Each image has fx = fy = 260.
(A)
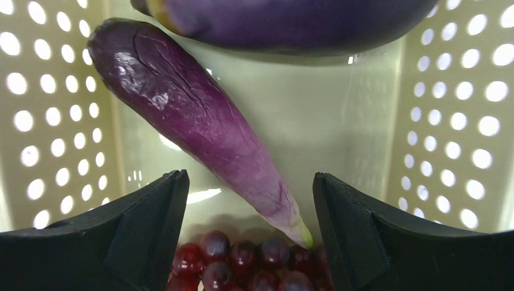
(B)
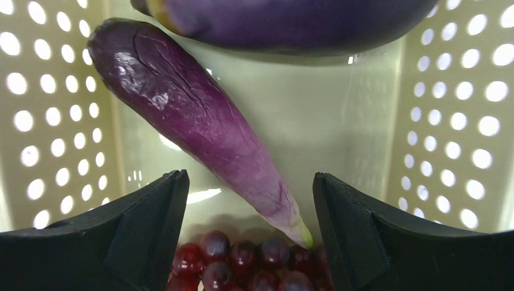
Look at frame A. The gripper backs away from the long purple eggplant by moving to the right.
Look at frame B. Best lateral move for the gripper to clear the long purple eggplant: right.
